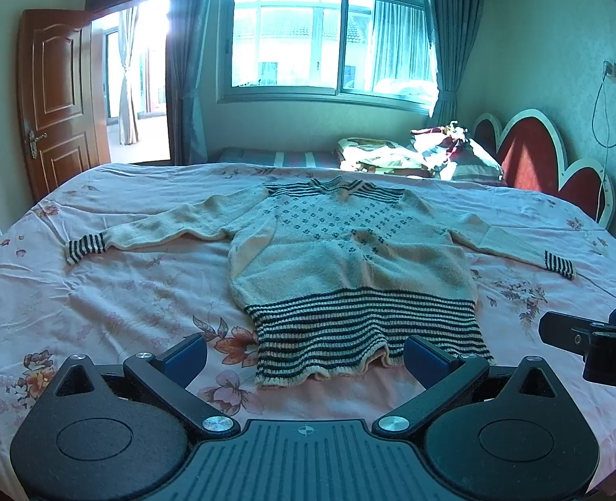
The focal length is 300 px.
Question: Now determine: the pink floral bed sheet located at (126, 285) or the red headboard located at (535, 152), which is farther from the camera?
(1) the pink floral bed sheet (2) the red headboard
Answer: (2) the red headboard

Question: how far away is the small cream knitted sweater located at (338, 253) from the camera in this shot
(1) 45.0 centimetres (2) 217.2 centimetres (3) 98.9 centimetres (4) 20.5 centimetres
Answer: (1) 45.0 centimetres

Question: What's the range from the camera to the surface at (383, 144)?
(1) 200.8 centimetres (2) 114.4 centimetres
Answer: (1) 200.8 centimetres

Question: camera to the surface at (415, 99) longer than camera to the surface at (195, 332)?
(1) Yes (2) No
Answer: (1) Yes

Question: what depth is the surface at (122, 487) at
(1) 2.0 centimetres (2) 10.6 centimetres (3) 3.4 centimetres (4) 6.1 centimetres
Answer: (3) 3.4 centimetres

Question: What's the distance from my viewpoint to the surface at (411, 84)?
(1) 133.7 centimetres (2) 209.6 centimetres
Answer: (2) 209.6 centimetres

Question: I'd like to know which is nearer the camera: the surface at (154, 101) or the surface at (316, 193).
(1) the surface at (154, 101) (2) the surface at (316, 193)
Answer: (2) the surface at (316, 193)

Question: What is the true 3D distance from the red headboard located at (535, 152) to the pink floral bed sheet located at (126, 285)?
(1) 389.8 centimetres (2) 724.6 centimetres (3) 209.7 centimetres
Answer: (3) 209.7 centimetres

